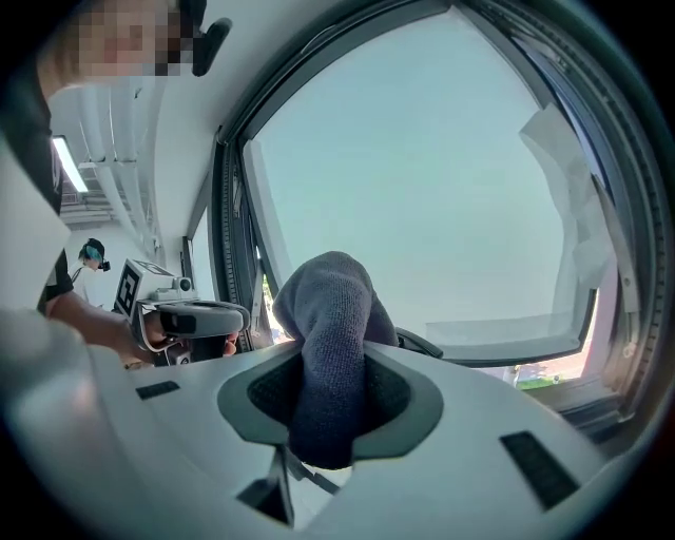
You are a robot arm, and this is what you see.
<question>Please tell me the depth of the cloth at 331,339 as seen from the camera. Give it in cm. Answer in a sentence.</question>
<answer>The camera is 7.6 centimetres from the cloth at 331,339.</answer>
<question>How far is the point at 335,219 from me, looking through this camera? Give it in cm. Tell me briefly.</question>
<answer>Around 37.5 centimetres.</answer>
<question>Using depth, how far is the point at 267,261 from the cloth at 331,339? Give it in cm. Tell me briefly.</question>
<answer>Roughly 49.8 centimetres in a straight line.</answer>
